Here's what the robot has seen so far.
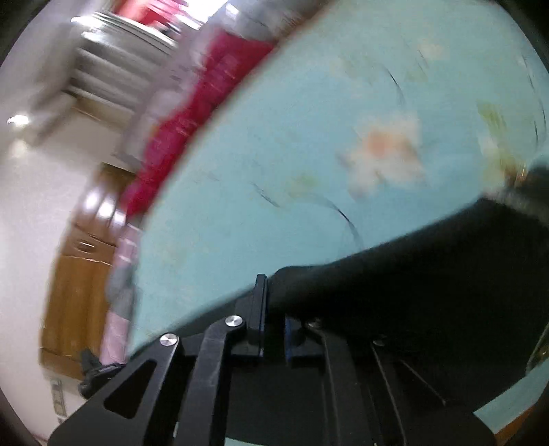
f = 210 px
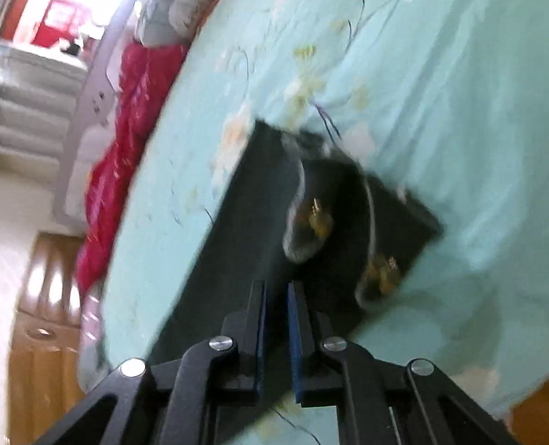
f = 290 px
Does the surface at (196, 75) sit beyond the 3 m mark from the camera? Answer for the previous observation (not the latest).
no
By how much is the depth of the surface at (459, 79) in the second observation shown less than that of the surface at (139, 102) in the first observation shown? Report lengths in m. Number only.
1.55
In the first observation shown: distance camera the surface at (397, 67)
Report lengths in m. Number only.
0.20
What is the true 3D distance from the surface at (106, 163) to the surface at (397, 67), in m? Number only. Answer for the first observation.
2.24
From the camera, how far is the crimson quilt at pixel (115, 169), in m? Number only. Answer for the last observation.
1.01
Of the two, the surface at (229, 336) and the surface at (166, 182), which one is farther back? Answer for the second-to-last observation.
surface at (166, 182)
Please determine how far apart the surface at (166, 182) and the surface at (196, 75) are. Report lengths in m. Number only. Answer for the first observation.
0.93
